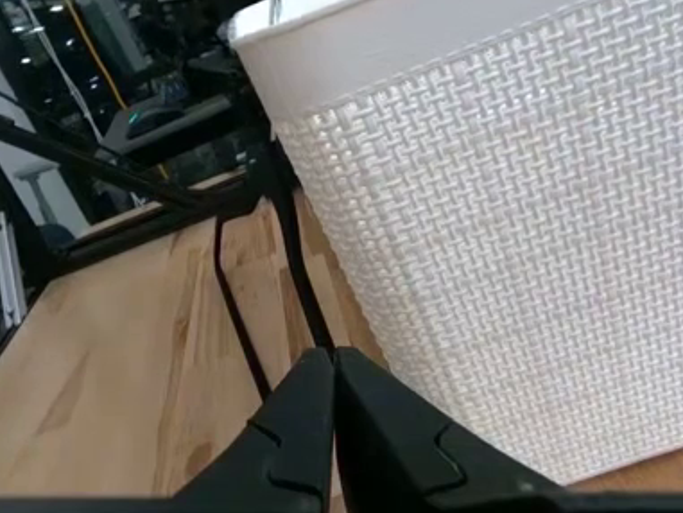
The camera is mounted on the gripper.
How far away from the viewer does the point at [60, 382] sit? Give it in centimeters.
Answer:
49.6 centimeters
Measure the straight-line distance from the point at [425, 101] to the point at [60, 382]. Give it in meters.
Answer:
0.459 meters
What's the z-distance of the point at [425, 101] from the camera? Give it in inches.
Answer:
6.5 inches
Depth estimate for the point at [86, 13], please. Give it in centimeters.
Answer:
313.8 centimeters
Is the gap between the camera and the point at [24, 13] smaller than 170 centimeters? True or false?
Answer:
False
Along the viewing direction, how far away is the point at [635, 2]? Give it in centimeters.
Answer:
16.2 centimeters
